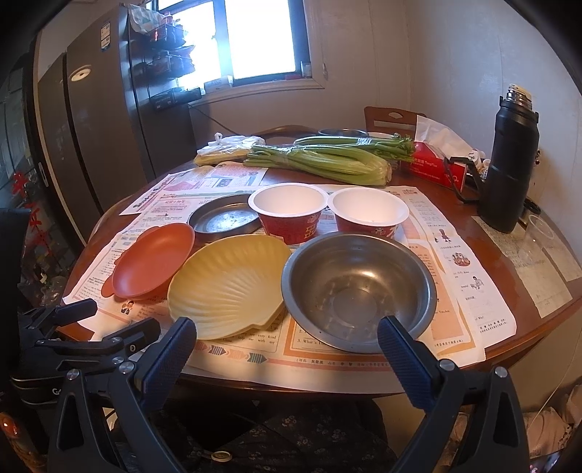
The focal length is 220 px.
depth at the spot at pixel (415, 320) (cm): 16.3
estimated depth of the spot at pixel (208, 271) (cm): 26.3
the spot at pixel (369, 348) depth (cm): 14.0
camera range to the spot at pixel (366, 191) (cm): 30.8
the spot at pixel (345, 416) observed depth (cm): 24.9
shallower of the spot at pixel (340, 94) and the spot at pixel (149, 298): spot at pixel (149, 298)
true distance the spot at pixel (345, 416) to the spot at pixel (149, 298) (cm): 30.9
